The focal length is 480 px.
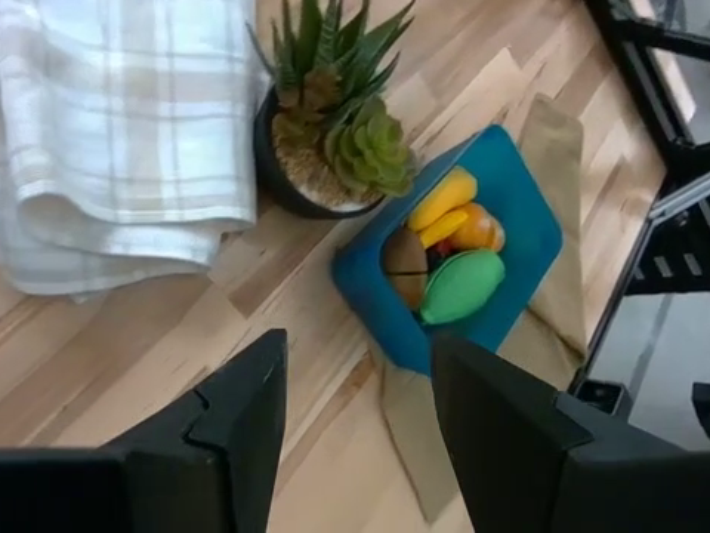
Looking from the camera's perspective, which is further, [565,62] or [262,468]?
[565,62]

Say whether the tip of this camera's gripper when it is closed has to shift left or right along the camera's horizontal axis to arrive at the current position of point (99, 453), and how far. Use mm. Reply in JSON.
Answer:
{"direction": "left", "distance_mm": 22}

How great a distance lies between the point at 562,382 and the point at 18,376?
48.9 centimetres

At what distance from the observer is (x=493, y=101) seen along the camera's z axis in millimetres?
507

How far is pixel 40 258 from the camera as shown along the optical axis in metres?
0.23

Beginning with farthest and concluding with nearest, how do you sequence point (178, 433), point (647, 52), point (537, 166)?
1. point (647, 52)
2. point (537, 166)
3. point (178, 433)

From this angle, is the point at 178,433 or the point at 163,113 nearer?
the point at 178,433

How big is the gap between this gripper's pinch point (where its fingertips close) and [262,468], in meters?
0.04

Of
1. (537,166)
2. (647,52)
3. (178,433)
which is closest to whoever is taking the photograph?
(178,433)

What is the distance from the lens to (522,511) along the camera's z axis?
6.9 cm

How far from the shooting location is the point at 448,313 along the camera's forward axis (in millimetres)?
389

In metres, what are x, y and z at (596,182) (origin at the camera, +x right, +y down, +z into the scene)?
(0.300, -0.104, 0.616)

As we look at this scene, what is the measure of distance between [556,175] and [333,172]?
34.5 cm

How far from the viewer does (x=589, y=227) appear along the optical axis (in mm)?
595

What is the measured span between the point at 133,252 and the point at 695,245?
0.84 m

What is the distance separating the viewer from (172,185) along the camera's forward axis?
27.2cm

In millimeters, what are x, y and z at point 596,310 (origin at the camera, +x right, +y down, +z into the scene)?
(284, 52, 582)

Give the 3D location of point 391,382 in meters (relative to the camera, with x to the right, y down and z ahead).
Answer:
(0.028, 0.092, 0.382)

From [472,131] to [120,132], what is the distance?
0.34 metres

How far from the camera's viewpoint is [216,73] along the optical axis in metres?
0.29

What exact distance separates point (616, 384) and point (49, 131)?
531mm

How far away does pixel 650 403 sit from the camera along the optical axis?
8.279 ft

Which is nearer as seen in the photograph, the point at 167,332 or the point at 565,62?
the point at 167,332

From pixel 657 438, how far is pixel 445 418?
0.04 metres

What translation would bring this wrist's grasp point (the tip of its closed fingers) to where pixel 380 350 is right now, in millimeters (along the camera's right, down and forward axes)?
(17, 46, 272)

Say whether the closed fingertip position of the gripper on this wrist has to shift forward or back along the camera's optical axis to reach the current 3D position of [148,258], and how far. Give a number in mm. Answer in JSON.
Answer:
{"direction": "forward", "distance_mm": 151}

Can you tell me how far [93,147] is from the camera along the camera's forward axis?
251 mm
